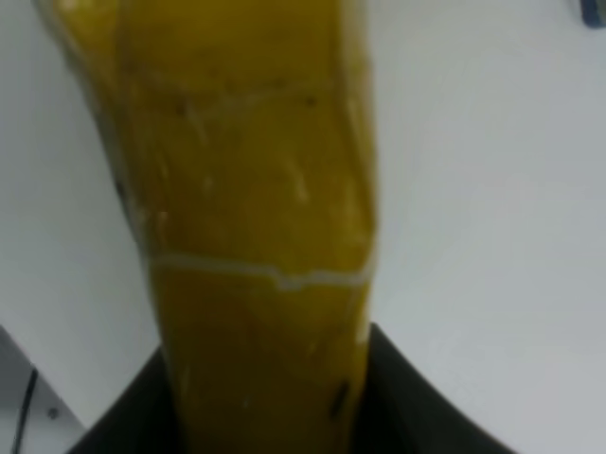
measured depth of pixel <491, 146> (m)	0.27
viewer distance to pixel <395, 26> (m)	0.26
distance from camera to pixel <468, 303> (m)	0.29
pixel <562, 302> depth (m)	0.29
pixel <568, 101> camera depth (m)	0.27
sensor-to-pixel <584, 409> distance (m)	0.30
